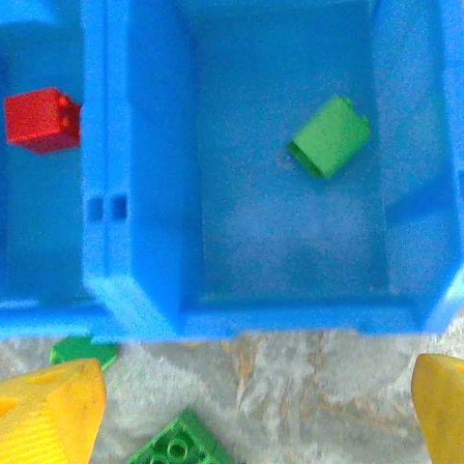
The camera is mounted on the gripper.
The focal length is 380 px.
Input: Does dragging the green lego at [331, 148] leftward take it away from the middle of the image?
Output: no
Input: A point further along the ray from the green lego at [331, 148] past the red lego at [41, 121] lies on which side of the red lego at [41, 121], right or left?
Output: left
